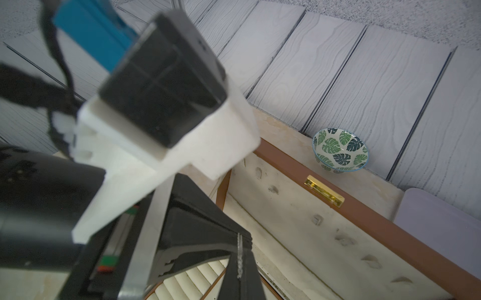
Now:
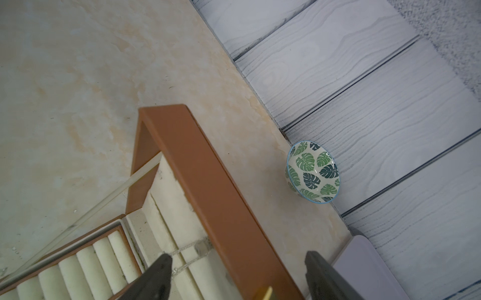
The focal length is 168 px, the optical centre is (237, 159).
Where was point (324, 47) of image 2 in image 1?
[306, 61]
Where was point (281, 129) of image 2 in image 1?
[300, 131]
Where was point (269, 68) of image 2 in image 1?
[274, 93]
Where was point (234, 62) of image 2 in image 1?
[247, 101]
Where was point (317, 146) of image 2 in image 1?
[335, 129]
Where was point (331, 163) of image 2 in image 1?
[353, 137]
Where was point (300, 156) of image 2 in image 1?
[324, 143]
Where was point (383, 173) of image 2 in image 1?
[399, 124]
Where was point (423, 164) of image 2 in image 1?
[427, 101]
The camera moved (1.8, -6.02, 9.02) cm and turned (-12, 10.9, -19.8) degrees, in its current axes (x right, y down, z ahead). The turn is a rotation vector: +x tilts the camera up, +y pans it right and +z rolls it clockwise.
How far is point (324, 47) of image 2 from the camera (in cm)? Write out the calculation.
In image 1: (306, 61)
Lens distortion: small, but non-square pixels can throw off triangulation
Depth by eye ~ 31.1 cm
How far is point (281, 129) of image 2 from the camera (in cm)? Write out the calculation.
In image 1: (300, 131)
Lens distortion: small
With the camera's turn undone = (300, 131) rotated by (12, -10.9, 19.8) degrees = (280, 114)
Parallax in y = 114 - 129 = -15 px
Pixels from centre = 114 - 159 = -45 px
Depth = (focal length * move down - pixels from centre * move ahead) / parallax = (168 * (-6.02) - (-45) * 9.02) / (-15) = (-1011.36 - (-405.9)) / (-15) = -605.46 / (-15) = 40.4 cm
